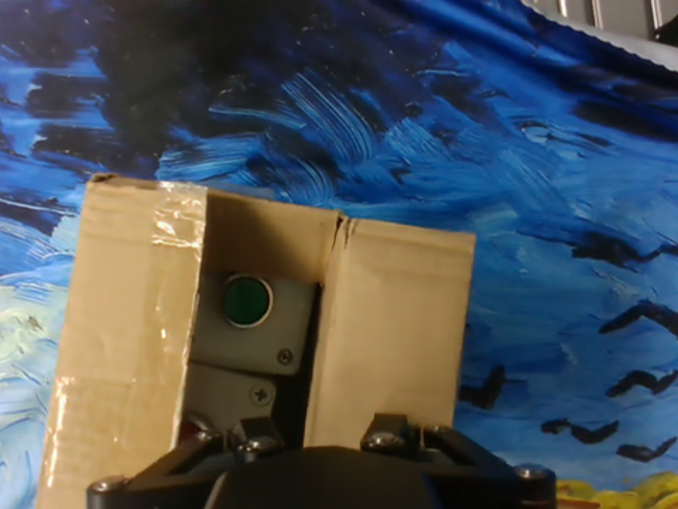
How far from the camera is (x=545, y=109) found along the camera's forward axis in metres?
0.41

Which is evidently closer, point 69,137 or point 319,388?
point 319,388

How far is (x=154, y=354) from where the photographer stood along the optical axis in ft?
0.86

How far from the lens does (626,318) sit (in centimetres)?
41.1

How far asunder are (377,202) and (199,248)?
173 mm

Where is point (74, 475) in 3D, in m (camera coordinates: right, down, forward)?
(-0.110, 0.092, 0.261)

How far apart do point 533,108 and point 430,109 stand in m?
0.07

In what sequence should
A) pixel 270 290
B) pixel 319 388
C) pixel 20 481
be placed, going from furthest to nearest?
pixel 20 481 → pixel 270 290 → pixel 319 388

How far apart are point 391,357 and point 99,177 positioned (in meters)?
0.15

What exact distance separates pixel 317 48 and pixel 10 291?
25.5cm

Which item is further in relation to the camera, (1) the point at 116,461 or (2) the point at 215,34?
(2) the point at 215,34

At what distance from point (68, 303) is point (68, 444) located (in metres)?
0.06

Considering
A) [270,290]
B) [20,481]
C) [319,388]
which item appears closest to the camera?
[319,388]

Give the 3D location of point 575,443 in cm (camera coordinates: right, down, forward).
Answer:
(15.4, 12.2, 40.8)

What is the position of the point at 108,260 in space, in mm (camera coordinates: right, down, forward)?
(-97, 3, 266)

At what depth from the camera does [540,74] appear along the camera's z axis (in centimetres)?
41.3

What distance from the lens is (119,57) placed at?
41.4cm

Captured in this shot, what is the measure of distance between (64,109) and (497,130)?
11.26 inches

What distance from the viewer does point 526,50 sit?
401mm

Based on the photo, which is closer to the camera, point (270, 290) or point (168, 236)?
point (168, 236)

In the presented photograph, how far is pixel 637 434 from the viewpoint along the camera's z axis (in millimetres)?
408

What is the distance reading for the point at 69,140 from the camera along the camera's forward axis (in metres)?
0.41

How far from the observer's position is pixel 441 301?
0.842ft
